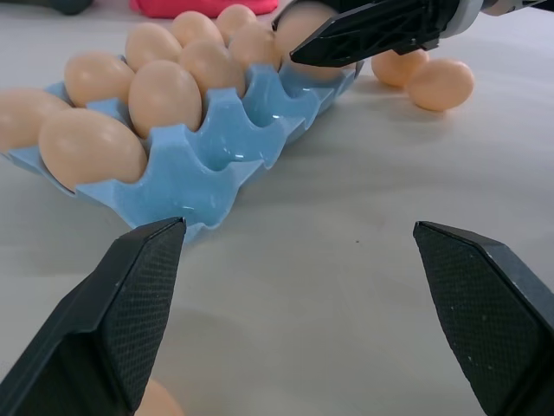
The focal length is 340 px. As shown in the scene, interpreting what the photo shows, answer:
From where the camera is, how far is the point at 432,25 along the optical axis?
0.587ft

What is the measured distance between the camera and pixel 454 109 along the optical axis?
28.2 centimetres

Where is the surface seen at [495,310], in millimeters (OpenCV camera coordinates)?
(44, 20, 68)

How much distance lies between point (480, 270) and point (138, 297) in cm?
7.1

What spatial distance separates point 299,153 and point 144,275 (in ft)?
0.53

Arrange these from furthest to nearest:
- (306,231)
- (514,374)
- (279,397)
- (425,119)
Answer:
(425,119) > (306,231) > (279,397) > (514,374)

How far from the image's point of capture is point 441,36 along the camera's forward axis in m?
0.19

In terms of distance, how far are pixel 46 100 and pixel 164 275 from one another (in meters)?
0.14

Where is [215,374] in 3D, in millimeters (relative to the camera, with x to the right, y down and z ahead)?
(-21, 57, 117)

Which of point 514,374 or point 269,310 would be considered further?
point 269,310

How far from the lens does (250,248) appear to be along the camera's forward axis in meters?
0.16

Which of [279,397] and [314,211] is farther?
[314,211]

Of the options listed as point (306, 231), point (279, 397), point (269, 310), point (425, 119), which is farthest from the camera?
point (425, 119)

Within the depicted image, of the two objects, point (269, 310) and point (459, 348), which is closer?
point (459, 348)

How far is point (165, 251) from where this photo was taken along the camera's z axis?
0.09m

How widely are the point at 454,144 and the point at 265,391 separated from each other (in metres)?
0.21

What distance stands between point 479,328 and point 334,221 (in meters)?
0.11

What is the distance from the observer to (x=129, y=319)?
65 millimetres

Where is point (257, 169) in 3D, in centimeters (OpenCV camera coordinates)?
(-0.9, -1.8, 15.7)

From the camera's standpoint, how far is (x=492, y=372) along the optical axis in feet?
0.22

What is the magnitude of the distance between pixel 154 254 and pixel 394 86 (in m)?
0.29

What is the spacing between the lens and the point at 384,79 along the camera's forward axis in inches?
11.70

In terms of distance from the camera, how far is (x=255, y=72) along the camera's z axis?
0.22 m
